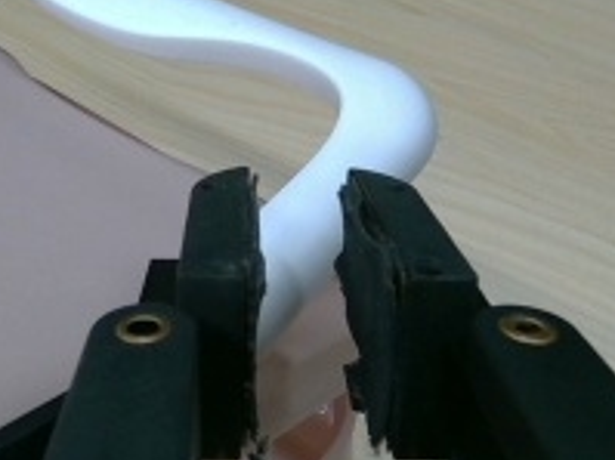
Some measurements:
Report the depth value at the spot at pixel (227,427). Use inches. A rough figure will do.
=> Approximately 3 inches
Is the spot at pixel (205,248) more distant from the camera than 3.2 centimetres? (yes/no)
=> Yes
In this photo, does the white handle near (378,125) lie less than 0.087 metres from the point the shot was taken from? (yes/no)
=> No
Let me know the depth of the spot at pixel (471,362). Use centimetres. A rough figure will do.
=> Approximately 7 centimetres
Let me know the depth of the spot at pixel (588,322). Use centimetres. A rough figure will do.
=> Approximately 34 centimetres
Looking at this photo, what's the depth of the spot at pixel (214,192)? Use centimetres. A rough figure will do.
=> Approximately 9 centimetres
